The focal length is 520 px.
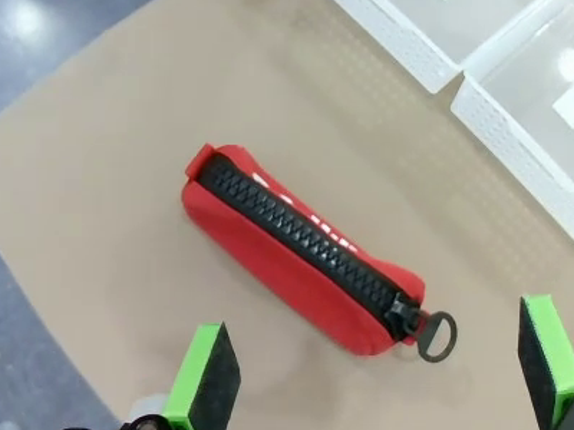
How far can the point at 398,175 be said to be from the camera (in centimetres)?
48.5

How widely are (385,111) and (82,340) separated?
0.358 meters

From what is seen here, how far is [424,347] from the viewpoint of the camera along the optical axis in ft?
1.244

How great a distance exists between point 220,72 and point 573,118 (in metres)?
0.389

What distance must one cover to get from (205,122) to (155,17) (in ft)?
0.448

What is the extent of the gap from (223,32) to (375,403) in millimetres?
389

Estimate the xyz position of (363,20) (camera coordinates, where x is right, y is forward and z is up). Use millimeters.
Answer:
(78, 510, 201)

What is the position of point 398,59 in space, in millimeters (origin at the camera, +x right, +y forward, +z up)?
(114, 513, 161)

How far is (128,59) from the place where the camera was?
49.7 cm

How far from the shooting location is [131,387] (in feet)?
1.378

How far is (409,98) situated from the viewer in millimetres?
507

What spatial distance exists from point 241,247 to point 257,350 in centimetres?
9.2

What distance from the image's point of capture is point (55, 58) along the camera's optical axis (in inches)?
58.96

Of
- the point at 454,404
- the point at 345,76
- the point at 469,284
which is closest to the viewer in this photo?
the point at 454,404

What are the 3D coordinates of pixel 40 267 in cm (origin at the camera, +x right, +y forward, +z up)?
(-22.5, 44.0, -5.0)

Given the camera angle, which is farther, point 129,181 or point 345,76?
point 345,76

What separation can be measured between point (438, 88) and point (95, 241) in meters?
0.361

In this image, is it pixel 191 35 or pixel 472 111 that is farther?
pixel 191 35

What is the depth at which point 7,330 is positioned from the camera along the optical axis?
50.34 inches

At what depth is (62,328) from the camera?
0.428 meters

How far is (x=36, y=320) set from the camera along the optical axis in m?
1.294

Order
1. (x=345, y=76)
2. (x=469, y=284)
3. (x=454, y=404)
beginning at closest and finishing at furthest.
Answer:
1. (x=454, y=404)
2. (x=469, y=284)
3. (x=345, y=76)

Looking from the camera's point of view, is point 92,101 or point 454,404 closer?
point 454,404
